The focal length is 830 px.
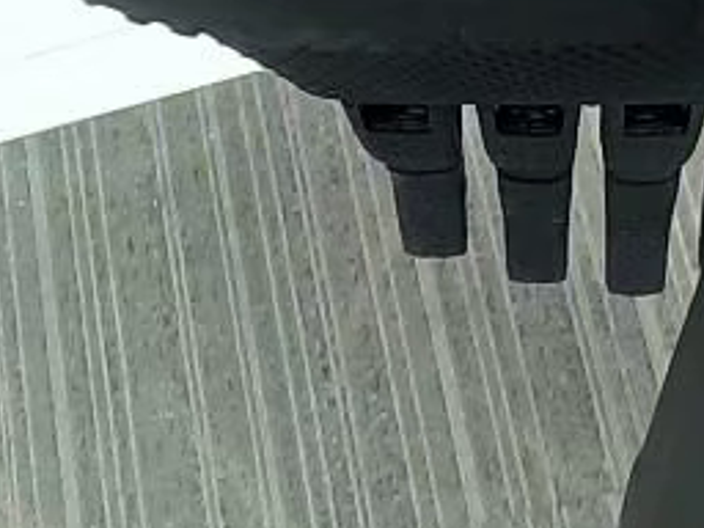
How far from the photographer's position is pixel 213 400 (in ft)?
2.016

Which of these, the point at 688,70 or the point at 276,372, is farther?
the point at 276,372

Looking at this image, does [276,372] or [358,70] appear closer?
[358,70]

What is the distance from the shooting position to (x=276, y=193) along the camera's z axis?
62.2cm

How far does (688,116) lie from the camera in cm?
12.3

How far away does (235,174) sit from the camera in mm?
634

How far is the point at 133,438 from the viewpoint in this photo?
0.628 metres

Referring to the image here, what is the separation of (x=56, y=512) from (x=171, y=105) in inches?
11.29

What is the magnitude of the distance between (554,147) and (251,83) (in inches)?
20.24

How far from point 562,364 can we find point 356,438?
14.6 centimetres

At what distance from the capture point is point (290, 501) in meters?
0.587

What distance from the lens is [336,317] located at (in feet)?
1.960

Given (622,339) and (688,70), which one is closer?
(688,70)

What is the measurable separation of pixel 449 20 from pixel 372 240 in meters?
0.530

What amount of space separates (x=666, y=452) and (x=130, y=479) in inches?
22.97

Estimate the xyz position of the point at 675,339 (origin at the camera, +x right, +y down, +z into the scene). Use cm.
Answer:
(20.9, 5.2, 52.0)

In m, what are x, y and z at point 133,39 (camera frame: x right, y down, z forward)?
(-0.142, -0.154, 0.636)

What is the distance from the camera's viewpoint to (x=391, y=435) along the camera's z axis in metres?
0.574

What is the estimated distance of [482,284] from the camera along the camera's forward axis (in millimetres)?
568

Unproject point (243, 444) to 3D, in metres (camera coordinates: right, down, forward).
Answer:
(-0.067, 0.121, 0.603)

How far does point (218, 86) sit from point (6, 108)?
0.508 feet
